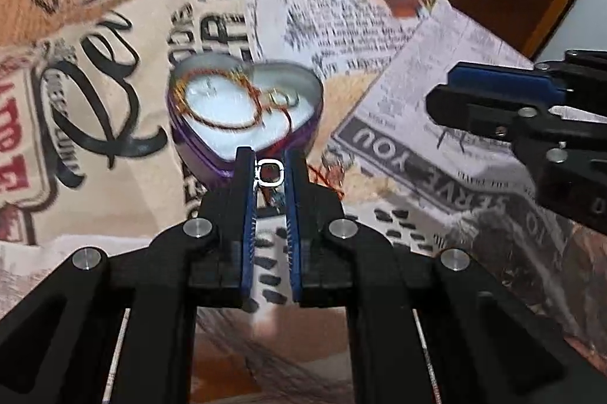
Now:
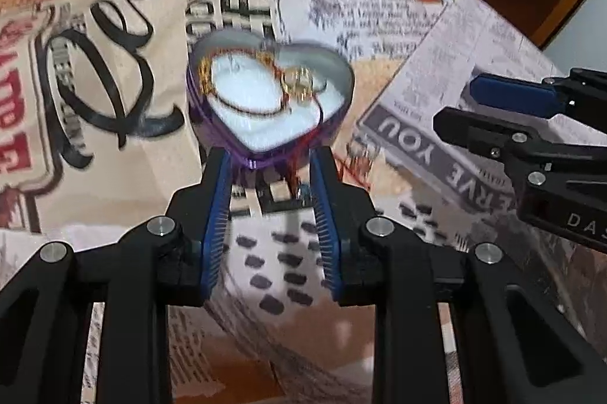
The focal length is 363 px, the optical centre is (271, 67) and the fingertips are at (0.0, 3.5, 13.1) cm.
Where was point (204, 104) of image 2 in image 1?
[182, 123]
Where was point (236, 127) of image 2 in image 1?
[211, 142]
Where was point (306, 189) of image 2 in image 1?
[280, 197]
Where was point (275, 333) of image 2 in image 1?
[250, 331]
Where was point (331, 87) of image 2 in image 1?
[302, 102]
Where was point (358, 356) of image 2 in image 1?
[327, 351]
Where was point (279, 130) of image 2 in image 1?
[252, 143]
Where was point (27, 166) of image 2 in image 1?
[25, 186]
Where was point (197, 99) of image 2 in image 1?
[176, 119]
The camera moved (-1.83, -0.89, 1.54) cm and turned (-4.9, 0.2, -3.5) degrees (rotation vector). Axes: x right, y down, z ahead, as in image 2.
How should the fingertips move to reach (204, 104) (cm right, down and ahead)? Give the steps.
Match in image 1: (182, 123)
Lens distortion: too large to triangulate
Depth ≈ 18.3 cm
Right of the camera = (x − centre x) × depth / focal length = (204 − 271) × 18.3 / 363 = -3.4 cm
Down from the camera = (y − centre y) × depth / focal length = (104 − 67) × 18.3 / 363 = 1.9 cm
Offset = (right, down, depth) − fingertips = (-3.4, 1.9, 18.3) − (0.0, 3.5, 13.1) = (-3.4, -1.6, 5.2) cm
Would the fingertips close on that exact spot? no
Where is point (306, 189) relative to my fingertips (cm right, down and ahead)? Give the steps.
Match in image 1: (280, 197)
Lens distortion: small
With the camera's turn undone = (280, 197) rotated by (4.9, -0.2, 3.5) degrees = (272, 163)
Disparity in x = 272 − 306 = -34 px
Pixels from centre = 272 − 271 = 1 px
Depth = (focal length × move right − pixels from centre × move ahead) / disparity = (363 × (-1.83) − 1 × 1.54) / (-34) = (-664.29 − 1.54) / (-34) = -665.83 / (-34) = 19.6 cm
Right of the camera ≈ 2.0 cm
Down from the camera ≈ 6.9 cm
Offset = (right, down, depth) − fingertips = (2.0, 6.9, 19.6) − (0.0, 3.5, 13.1) = (2.0, 3.4, 6.5) cm
Would the fingertips close on that exact spot? no
